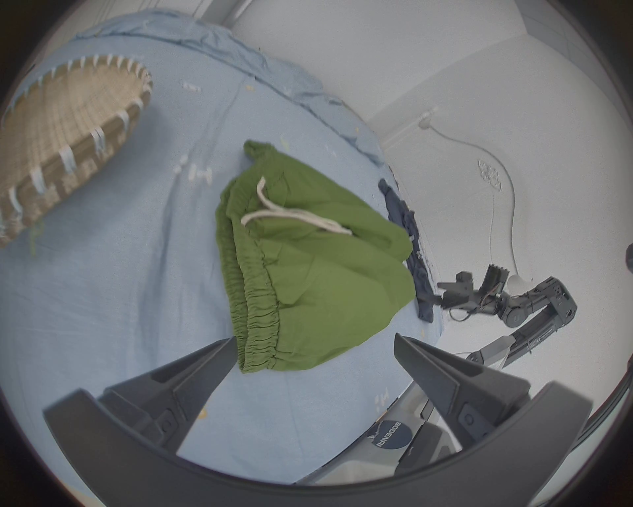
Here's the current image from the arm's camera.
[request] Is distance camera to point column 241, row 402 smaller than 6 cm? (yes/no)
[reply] no
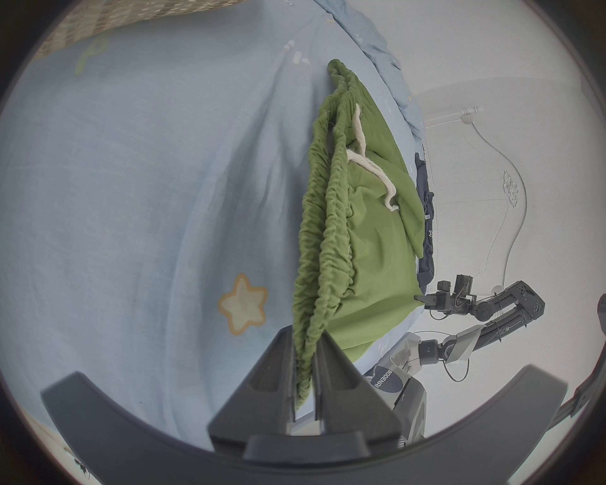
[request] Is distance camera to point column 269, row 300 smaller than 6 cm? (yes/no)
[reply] no
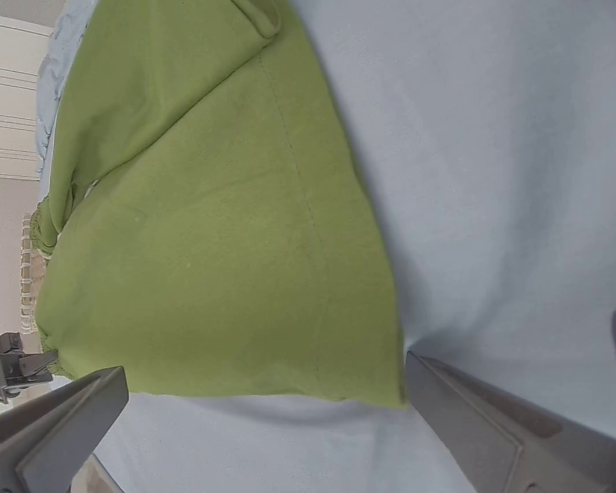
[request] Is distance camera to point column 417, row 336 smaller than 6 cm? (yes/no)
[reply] no
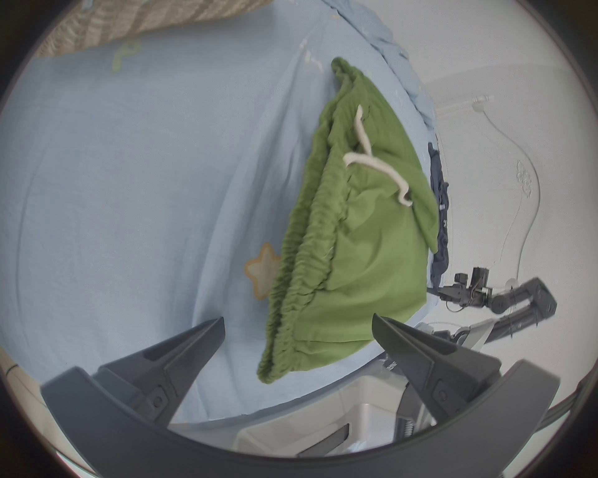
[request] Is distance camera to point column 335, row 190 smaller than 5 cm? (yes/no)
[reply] no
